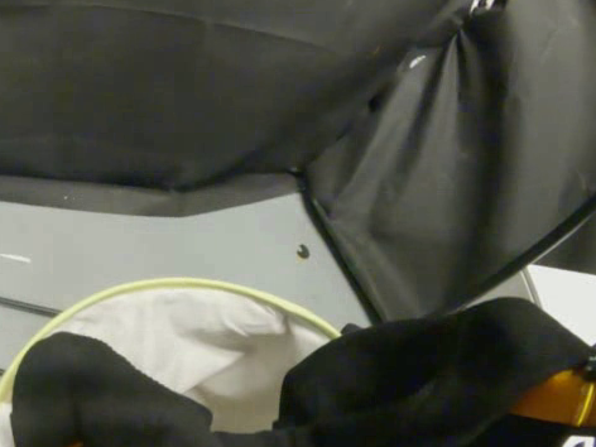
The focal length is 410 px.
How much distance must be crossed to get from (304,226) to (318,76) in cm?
56.7

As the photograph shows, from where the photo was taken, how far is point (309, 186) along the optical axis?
1.306m

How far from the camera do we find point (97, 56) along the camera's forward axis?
623mm

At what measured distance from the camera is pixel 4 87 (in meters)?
0.597

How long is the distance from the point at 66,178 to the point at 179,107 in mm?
372

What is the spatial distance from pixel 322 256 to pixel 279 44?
72.2cm

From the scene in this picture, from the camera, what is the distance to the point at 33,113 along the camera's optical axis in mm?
676

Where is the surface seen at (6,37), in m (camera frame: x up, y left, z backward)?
(0.406, 0.466, -0.512)

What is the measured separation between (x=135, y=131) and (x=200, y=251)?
15.42 inches

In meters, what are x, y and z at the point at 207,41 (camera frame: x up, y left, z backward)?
(0.387, 0.133, -0.677)

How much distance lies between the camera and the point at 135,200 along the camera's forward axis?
38.55 inches

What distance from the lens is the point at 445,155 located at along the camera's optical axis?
41.87 inches

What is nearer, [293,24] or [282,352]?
[282,352]

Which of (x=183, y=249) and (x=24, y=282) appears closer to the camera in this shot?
(x=24, y=282)

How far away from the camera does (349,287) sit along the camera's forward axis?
4.057 ft

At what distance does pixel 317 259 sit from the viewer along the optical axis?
1.228 metres

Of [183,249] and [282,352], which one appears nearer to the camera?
[282,352]
